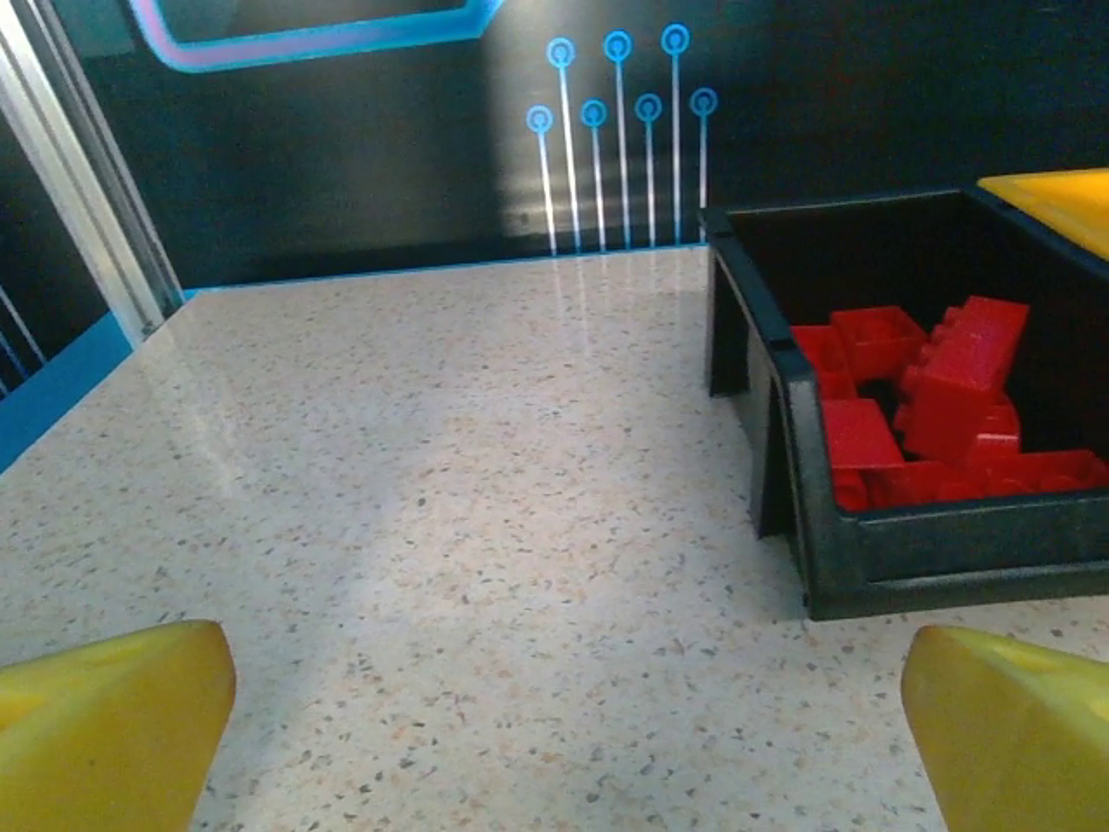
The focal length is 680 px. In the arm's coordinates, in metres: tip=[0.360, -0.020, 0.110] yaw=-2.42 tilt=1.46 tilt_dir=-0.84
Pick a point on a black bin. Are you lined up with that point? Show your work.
Black bin: pixel (938, 555)
Where the gripper would land, going straight down: below the image
Offset right in the image ~ 0.097 m
Offset up in the image ~ 0.075 m
Image right, in the arm's axes = (cos(yaw), sin(yaw)) = (cos(-2.42), sin(-2.42)) = (-0.751, -0.661)
Image up, in the arm's axes = (-sin(yaw), cos(yaw)) = (0.661, -0.751)
Move = offset right * image right + offset up * image up = 0.097 * (-0.751, -0.661) + 0.075 * (0.661, -0.751) = (-0.023, -0.120) m
New position = tip + move = (0.360, -0.020) + (-0.023, -0.120) = (0.337, -0.140) m
Distance to move = sqrt((-0.023)**2 + (-0.120)**2) = 0.122 m
Lined up (within 0.02 m)? 0.122 >= 0.02, so no
